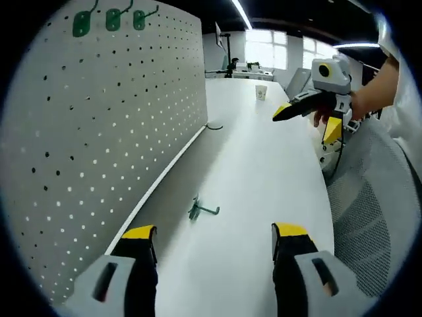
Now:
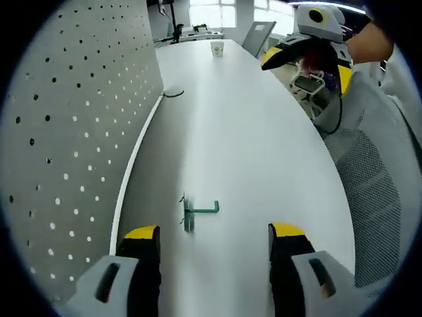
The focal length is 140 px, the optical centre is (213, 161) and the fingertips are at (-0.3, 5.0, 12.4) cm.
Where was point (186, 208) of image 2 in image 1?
[196, 204]
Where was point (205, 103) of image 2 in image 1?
[236, 139]
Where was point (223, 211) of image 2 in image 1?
[222, 214]
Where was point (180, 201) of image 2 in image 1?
[194, 199]
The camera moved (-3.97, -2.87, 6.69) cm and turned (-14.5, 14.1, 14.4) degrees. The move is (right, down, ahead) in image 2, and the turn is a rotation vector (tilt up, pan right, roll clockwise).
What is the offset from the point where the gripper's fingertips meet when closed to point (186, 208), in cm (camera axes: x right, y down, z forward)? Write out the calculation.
Same point in image 1: (196, 204)
Lens distortion: small
With the camera's turn undone = (196, 204) rotated by (14.5, -14.1, -14.4) degrees = (168, 176)
Shift in y = 176 - 208 = -32 px
Pixels from centre = 176 - 161 = 15 px
Depth = (focal length * move down - pixels from centre * move ahead) / shift = (140 * (-2.87) - 15 * 6.69) / (-32) = (-401.8 - 100.35) / (-32) = -502.15 / (-32) = 15.7 cm
Right of the camera: about -3.2 cm
Down from the camera: about 5.5 cm
From the fingertips = (right, down, depth) - fingertips = (-3.2, 5.5, 15.7) - (-0.3, 5.0, 12.4) = (-2.9, 0.5, 3.3) cm
Is that point where the fingertips would close? no
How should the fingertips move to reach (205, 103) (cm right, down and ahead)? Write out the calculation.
Same point in image 1: (236, 139)
Lens distortion: small
With the camera's turn undone = (236, 139) rotated by (14.5, -14.1, -14.4) degrees = (191, 100)
Shift in x = 191 - 205 = -14 px
Pixels from centre = 191 - 213 = -22 px
Depth = (focal length * move right - pixels from centre * move ahead) / shift = (140 * (-3.97) - (-22) * 6.69) / (-14) = (-555.8 - (-147.18)) / (-14) = -408.62 / (-14) = 29.2 cm
Right of the camera: about -1.8 cm
Down from the camera: about -13.0 cm
From the fingertips = (right, down, depth) - fingertips = (-1.8, -13.0, 29.2) - (-0.3, 5.0, 12.4) = (-1.5, -18.0, 16.8) cm
Is that point where the fingertips would close? no
